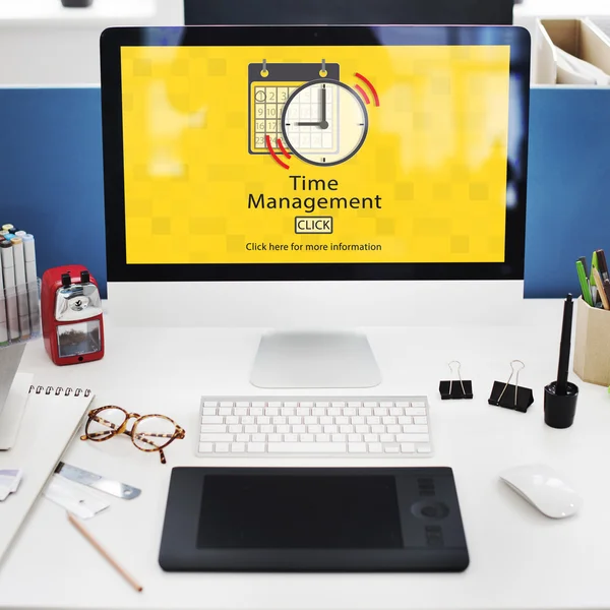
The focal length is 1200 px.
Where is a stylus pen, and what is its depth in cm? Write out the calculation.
Pixel: (564, 347)
Edges: (560, 395), (568, 293)
Span in pixels = √((568 - 560)² + (395 - 293)²) = 102 px
True span ≈ 13.5 cm
Depth = focal length · true span / span in pixels = 1200 · 13.5 / 102 = 158.8 cm
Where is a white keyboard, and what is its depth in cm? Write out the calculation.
Pixel: (315, 425)
Edges: (201, 425), (429, 425)
Span in pixels = 429 - 201 = 228 px
True span ≈ 29.4 cm
Depth = focal length · true span / span in pixels = 1200 · 29.4 / 228 = 154.7 cm
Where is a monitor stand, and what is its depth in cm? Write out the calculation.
Pixel: (315, 361)
Edges: (254, 360), (376, 362)
Span in pixels = √((376 - 254)² + (362 - 360)²) = 122 px
True span ≈ 17.9 cm
Depth = focal length · true span / span in pixels = 1200 · 17.9 / 122 = 176.1 cm
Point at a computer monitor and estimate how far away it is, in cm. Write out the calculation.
Pixel: (315, 182)
Edges: (105, 188), (526, 176)
Span in pixels = √((526 - 105)² + (188 - 176)²) = 421 px
True span ≈ 59.8 cm
Depth = focal length · true span / span in pixels = 1200 · 59.8 / 421 = 170.5 cm
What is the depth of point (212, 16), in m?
2.307
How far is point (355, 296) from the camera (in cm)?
173.7
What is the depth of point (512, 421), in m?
1.613
